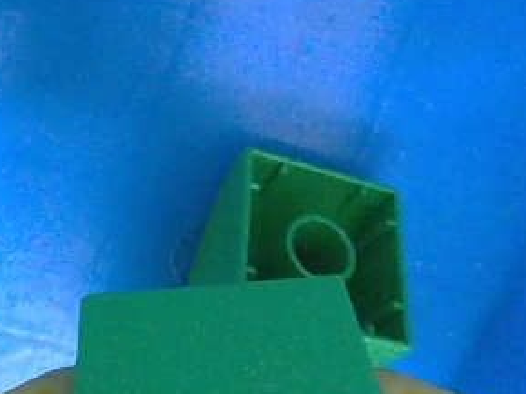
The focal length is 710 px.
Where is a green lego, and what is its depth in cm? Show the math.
Location: (287, 218)
Endpoints: (217, 204), (405, 286)
Apparent size = sqrt((405 - 217)^2 + (286 - 204)^2) = 205 px
True size: about 3.6 cm
Distance from the camera = focal length * true size / apparent size = 710 * 3.6 / 205 = 12.5 cm
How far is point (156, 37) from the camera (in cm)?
12.8
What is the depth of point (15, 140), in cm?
12.8
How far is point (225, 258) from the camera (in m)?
0.123
